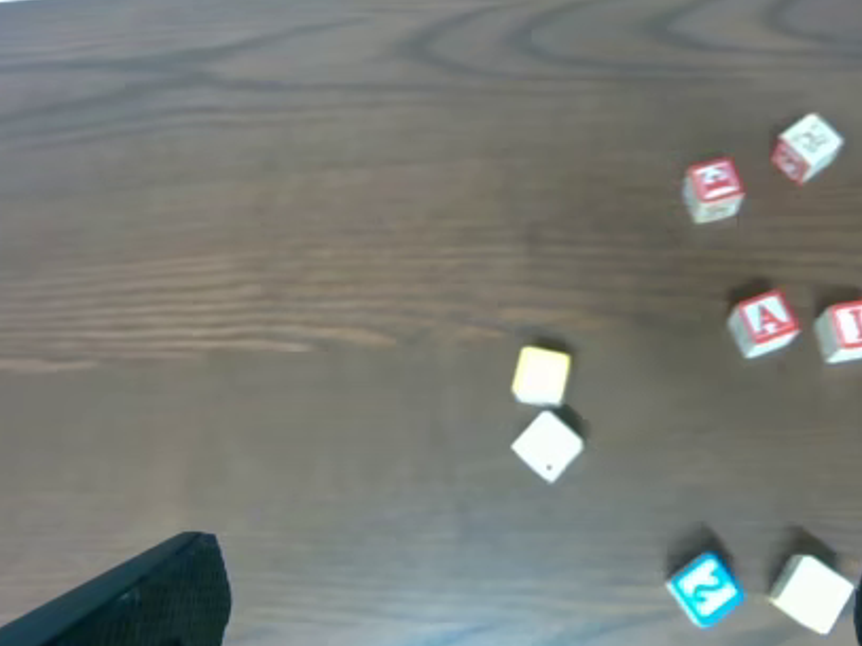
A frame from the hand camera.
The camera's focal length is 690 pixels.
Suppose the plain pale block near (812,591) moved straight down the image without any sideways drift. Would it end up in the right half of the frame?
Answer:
Yes.
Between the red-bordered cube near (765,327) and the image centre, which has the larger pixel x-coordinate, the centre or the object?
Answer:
The object.
